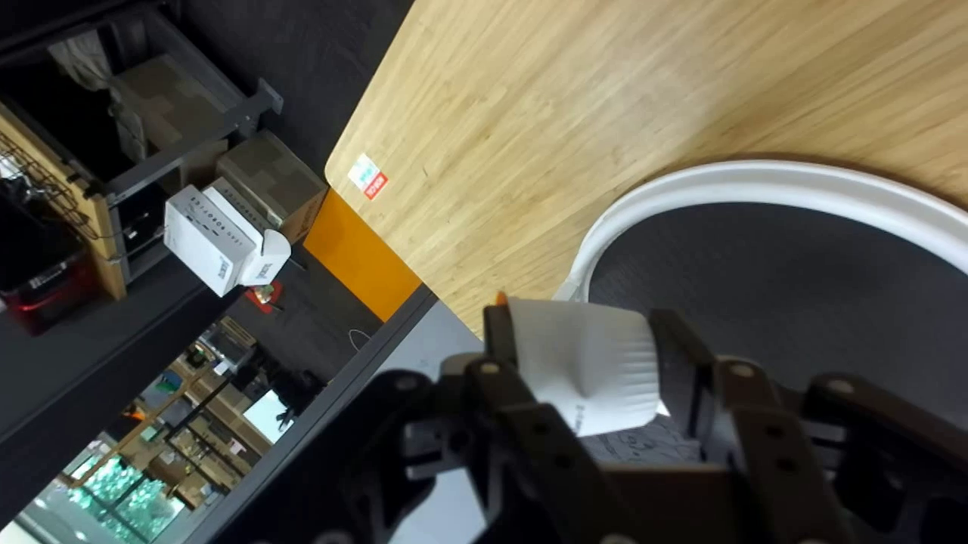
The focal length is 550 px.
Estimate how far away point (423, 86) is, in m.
0.446
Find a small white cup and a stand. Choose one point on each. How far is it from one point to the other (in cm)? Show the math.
Small white cup: pixel (582, 363), depth ≈ 16.0 cm
Stand: pixel (756, 180), depth ≈ 31.5 cm
Difference across the image ≈ 14.9 cm
Depth difference = 31.5 - 16.0 = 15.5 cm
Distance = √(difference across the image² + depth difference²) = √(14.9² + 15.5²) = 21.5 cm
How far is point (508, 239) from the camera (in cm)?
50.6
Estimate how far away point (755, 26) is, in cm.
28.9
